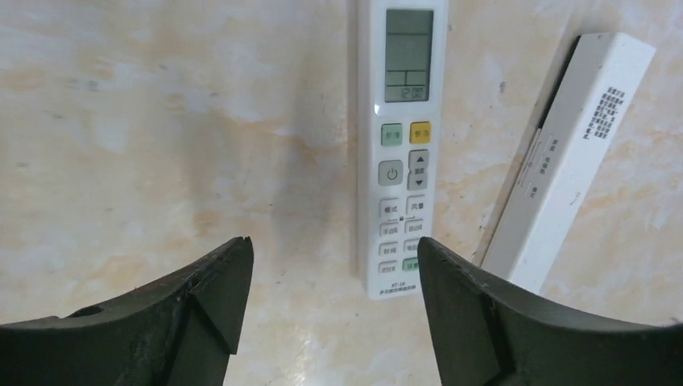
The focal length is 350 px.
How far are the tips of the gripper jaws from the white remote control? 56 millimetres
